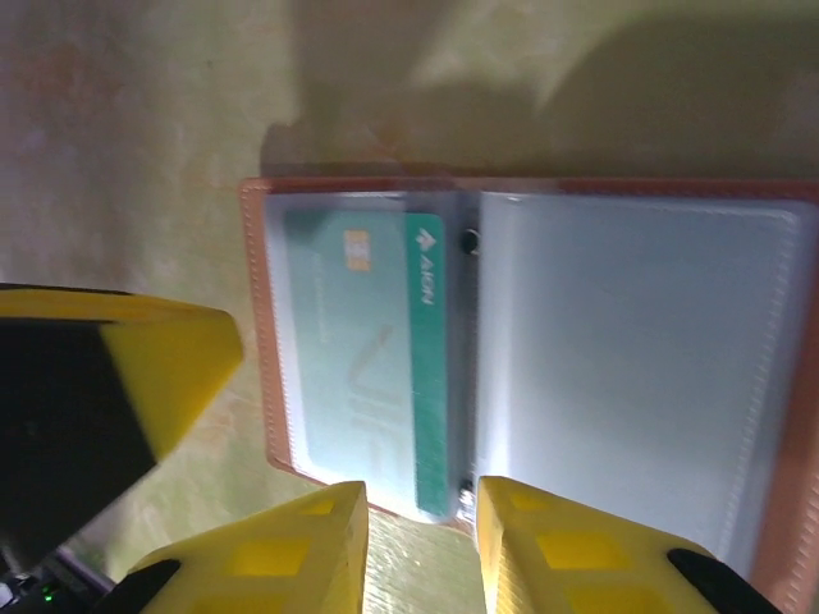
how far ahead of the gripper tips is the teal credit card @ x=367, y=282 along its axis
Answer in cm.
About 5.5 centimetres along the axis.
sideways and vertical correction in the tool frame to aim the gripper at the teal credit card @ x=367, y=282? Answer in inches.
It's 0.5 inches left and 0.9 inches up in the gripper's frame.
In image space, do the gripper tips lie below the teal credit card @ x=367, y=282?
Yes.
